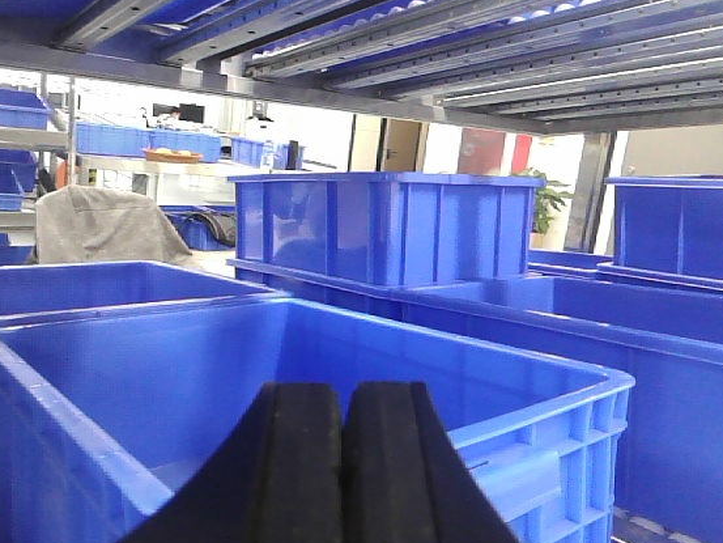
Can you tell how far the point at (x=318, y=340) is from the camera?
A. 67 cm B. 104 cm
A
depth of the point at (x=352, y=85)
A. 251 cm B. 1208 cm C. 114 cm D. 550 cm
C
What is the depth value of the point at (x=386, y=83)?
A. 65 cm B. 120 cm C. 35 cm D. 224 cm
B
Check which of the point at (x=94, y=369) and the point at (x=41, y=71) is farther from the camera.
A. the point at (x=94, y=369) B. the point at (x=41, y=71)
B
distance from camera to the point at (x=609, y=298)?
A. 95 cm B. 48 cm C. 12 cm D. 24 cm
A
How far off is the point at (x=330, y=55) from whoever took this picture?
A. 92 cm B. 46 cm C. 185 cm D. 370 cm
A
